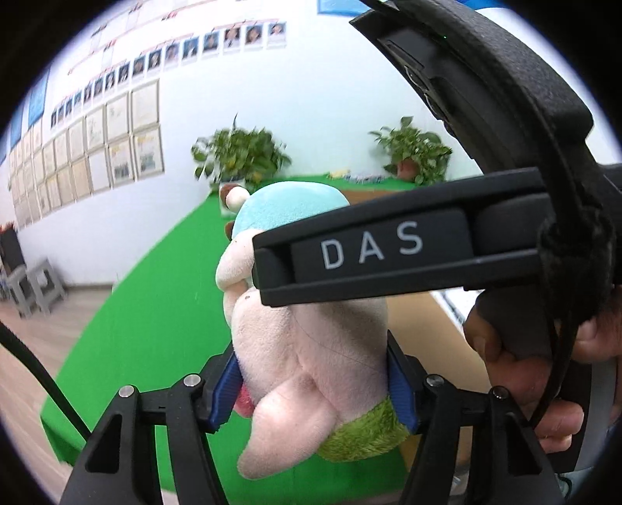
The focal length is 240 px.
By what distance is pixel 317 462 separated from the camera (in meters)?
0.148

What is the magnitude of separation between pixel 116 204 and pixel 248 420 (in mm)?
1794

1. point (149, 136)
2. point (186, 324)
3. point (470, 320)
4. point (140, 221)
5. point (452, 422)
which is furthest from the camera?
point (140, 221)

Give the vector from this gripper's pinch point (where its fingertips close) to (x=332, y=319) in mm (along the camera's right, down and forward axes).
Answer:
(7, -16, -40)

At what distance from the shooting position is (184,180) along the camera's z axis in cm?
124.2

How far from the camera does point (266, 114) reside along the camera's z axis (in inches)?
44.20

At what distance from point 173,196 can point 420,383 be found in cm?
160.4

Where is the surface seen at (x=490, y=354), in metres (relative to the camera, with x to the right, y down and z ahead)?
(0.070, 0.034, 0.072)

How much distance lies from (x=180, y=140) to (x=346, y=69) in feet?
3.496

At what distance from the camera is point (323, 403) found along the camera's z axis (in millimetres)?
86

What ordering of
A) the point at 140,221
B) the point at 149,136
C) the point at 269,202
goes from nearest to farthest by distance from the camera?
the point at 269,202 → the point at 149,136 → the point at 140,221

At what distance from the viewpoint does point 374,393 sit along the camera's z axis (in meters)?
0.089

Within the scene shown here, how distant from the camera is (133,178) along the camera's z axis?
116.2cm

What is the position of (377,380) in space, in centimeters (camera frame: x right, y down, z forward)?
(2.7, 4.7, 9.1)

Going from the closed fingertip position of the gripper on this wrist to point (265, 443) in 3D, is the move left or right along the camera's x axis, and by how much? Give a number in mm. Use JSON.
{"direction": "left", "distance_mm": 18}

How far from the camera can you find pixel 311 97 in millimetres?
1098

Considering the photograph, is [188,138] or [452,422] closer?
[452,422]

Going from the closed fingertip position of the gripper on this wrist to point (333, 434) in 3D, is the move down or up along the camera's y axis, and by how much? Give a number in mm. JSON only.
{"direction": "down", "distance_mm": 36}

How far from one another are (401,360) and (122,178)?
1.821 metres

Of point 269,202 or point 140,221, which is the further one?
point 140,221

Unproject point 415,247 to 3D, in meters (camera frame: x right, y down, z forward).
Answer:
(0.021, -0.005, 0.046)

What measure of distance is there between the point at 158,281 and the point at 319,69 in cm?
135.9

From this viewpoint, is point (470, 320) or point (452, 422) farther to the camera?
point (470, 320)

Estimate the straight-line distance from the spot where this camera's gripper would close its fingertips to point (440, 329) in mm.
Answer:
168

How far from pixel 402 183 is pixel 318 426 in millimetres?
1299

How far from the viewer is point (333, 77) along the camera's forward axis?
1.041 meters

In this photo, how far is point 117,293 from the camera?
34.8 cm
